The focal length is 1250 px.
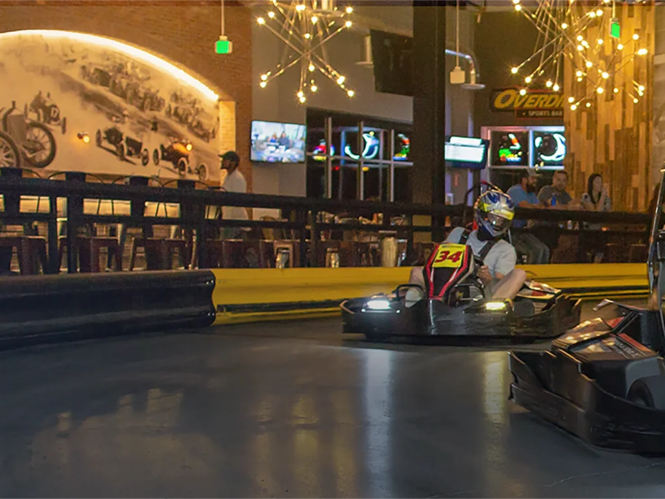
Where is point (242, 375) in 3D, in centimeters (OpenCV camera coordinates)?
(-52, 74, 749)

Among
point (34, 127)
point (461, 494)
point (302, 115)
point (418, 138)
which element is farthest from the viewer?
point (302, 115)

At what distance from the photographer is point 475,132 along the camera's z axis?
102 ft

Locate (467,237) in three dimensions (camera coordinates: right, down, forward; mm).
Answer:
(1058, -91, 9763)

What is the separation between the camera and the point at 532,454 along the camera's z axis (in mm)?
4901

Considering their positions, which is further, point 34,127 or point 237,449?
point 34,127

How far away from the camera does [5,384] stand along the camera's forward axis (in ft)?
23.3

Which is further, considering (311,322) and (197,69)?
(197,69)

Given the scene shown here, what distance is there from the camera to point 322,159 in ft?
89.5

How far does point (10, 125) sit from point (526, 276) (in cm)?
1194

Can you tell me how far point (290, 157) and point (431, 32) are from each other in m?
10.2

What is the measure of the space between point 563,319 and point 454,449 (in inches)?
198

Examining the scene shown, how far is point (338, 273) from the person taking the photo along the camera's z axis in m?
12.6

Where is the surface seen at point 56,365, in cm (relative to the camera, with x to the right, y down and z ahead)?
(-166, 71, 799)

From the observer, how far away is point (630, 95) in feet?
70.0

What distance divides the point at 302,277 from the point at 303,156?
13.2 meters

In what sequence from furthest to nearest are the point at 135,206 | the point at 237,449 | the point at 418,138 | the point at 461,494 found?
the point at 418,138
the point at 135,206
the point at 237,449
the point at 461,494

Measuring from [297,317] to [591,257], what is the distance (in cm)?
661

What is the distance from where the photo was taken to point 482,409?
6.13 m

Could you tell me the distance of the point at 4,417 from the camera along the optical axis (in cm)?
592

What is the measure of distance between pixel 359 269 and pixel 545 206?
4882 mm

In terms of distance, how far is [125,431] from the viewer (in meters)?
5.50

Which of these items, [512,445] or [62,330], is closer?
[512,445]
